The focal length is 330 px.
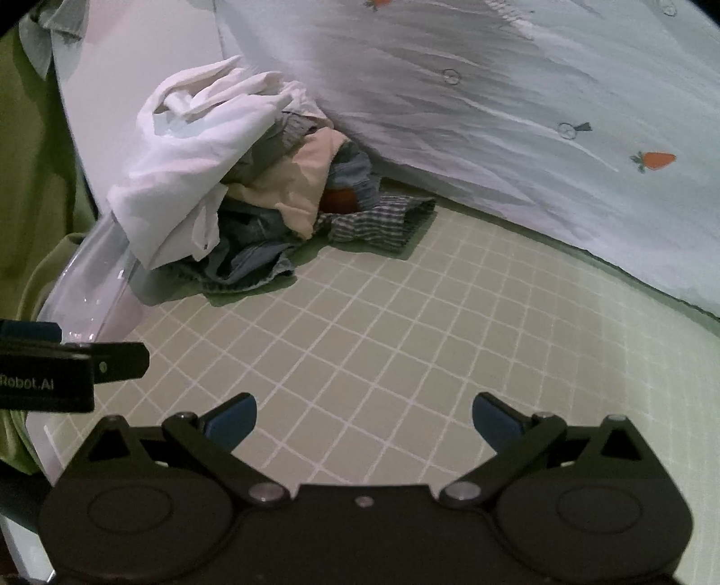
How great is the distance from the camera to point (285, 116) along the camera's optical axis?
15.13 inches

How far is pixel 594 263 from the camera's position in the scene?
1.401 feet

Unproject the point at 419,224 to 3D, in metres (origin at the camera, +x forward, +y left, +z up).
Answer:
(0.476, -0.078, 0.130)

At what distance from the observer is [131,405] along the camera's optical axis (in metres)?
0.27

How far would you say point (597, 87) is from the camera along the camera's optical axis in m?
0.28

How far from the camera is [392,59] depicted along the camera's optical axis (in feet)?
1.36

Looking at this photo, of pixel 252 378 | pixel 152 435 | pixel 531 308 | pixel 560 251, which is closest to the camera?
pixel 152 435

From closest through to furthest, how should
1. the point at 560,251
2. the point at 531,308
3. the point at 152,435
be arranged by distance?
the point at 152,435, the point at 531,308, the point at 560,251

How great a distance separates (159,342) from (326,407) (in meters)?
0.21

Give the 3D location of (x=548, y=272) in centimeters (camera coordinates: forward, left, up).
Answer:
(41.3, -25.2, 5.6)

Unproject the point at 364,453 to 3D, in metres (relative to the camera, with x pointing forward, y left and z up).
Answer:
(0.254, 0.002, -0.114)

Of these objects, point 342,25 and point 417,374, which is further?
point 342,25

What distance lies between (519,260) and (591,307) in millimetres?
123

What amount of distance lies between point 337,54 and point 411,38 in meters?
0.14

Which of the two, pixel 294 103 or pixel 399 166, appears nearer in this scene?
pixel 294 103

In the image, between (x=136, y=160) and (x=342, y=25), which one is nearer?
(x=136, y=160)

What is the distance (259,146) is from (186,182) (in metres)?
0.10

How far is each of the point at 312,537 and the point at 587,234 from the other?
52.4cm

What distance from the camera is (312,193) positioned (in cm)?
41.2

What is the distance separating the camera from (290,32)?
17.73 inches

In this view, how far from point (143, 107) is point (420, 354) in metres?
0.49

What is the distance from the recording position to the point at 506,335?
338 millimetres

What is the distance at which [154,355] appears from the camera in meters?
0.31
